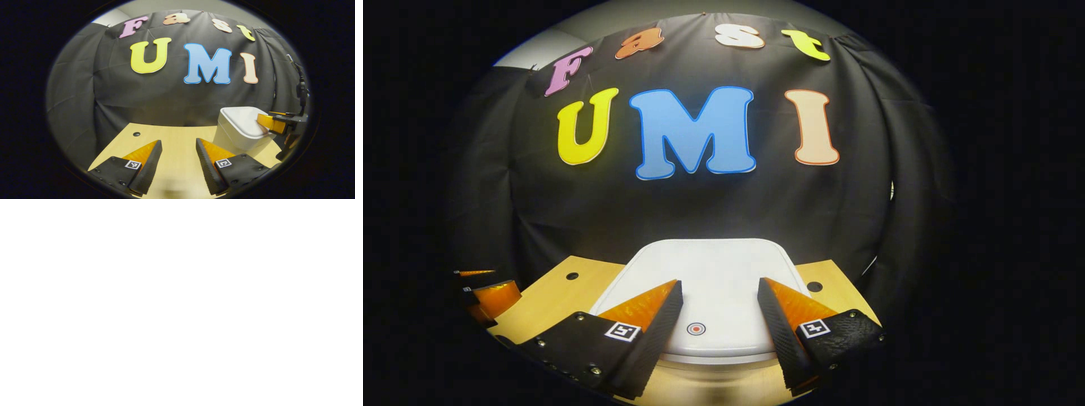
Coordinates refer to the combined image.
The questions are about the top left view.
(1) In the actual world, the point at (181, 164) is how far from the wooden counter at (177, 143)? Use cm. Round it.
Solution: Approximately 18cm.
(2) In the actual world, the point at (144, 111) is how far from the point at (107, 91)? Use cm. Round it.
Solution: Approximately 44cm.
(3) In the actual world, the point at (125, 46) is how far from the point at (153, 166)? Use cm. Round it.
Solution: Approximately 94cm.
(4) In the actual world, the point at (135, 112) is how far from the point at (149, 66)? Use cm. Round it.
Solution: Approximately 45cm.
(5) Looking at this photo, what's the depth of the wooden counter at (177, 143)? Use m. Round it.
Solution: That's 0.50m.
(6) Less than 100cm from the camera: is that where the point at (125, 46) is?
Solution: Yes.
